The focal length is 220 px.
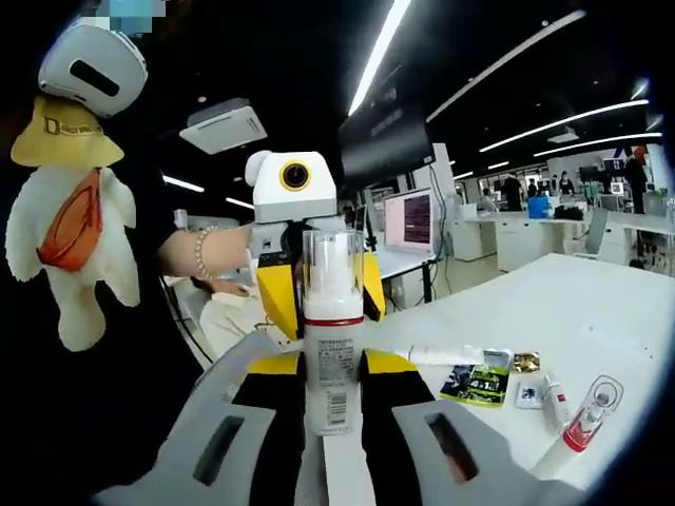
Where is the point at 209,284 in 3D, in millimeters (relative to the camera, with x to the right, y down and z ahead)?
(-496, 120, 787)

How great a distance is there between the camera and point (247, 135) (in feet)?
8.53

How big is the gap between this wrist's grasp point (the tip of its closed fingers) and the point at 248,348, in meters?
0.25

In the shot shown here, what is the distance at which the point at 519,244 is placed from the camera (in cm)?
204.1

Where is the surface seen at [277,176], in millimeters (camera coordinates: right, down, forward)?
(-49, -67, 182)

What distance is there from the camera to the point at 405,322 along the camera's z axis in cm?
59.6

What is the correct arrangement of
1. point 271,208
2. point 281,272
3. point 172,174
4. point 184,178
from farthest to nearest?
point 184,178 → point 172,174 → point 271,208 → point 281,272

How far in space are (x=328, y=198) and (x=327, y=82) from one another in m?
2.79

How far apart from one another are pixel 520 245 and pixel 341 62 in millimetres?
2968

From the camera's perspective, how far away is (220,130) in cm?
229.3

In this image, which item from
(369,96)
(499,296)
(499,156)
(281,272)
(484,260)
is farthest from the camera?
(499,156)

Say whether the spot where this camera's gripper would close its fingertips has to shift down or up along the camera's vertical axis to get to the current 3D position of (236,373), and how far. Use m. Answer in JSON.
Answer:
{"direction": "down", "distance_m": 0.115}

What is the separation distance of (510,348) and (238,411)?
503 mm

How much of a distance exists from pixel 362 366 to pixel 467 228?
3883mm

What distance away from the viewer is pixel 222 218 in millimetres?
5140

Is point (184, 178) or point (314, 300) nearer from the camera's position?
point (314, 300)

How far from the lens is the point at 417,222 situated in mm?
780

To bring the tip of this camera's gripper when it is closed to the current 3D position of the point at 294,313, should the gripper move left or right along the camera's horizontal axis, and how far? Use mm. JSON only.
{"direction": "left", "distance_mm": 31}

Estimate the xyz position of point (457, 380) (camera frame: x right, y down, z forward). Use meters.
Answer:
(0.220, 0.225, 0.308)

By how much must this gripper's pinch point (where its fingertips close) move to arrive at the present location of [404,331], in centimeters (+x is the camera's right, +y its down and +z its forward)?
(17.4, 14.9, 41.6)

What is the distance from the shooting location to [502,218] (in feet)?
7.79

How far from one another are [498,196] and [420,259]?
185.98 inches

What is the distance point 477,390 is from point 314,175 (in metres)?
0.40

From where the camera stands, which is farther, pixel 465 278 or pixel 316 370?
pixel 465 278

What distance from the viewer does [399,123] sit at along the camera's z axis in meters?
0.61

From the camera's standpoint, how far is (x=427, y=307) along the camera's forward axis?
0.65m

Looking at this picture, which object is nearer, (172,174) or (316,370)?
(316,370)
